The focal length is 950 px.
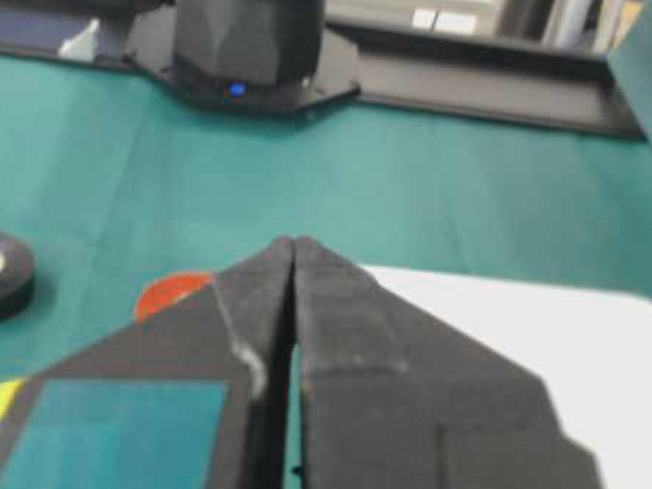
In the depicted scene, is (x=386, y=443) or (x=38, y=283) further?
(x=38, y=283)

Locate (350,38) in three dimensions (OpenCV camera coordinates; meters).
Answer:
(0.024, -0.209, 0.958)

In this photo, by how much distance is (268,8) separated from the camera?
0.76 m

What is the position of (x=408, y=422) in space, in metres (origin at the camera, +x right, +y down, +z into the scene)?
(0.007, 0.015, 0.082)

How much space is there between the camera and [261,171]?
0.71m

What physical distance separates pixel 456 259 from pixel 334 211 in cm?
9.4

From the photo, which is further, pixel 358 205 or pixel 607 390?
pixel 358 205

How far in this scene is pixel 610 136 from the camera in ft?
2.85

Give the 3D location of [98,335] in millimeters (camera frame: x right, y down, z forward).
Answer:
(-127, 51, 527)

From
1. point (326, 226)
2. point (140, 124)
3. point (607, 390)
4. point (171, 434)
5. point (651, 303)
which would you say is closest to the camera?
point (171, 434)

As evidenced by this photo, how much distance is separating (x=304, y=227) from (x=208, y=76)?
20.1 cm

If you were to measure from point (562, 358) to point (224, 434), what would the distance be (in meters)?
0.49

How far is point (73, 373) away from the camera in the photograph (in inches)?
3.60

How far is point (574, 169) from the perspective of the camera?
2.630 ft

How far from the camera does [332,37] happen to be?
35.91 inches

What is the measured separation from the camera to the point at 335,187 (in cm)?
71.0

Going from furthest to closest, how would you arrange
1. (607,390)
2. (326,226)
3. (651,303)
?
(326,226) → (651,303) → (607,390)

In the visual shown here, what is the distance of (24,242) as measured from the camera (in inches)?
21.89

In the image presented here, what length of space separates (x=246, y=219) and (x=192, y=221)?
38 mm

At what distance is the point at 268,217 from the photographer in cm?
65.9

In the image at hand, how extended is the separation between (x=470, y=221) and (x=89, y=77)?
0.34 meters
